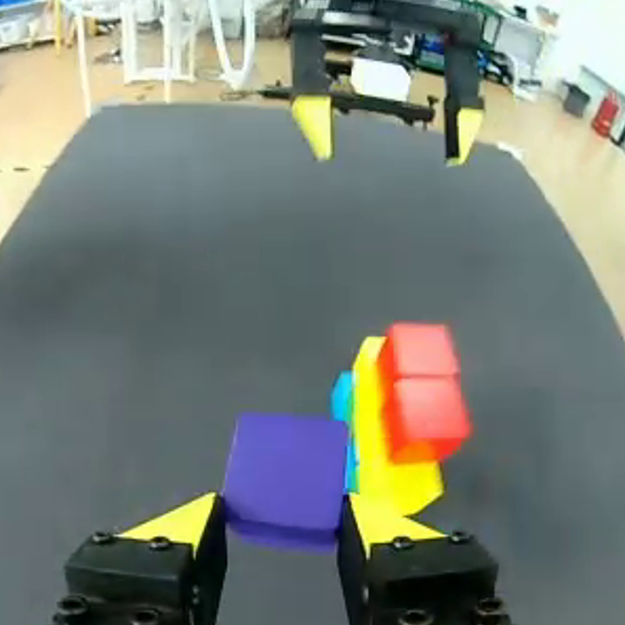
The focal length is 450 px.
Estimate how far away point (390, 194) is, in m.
0.50
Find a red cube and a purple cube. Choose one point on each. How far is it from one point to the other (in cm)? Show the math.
Red cube: at (426, 421), depth: about 18.2 cm
Purple cube: at (287, 459), depth: about 10.8 cm
Offset across the image: about 5.8 cm
Depth offset = 18.2 - 10.8 = 7.4 cm
Total distance = sqrt(offset across the image^2 + depth offset^2) = sqrt(5.8^2 + 7.4^2) = 9.4 cm
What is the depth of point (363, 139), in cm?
57.5
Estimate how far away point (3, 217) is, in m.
1.55
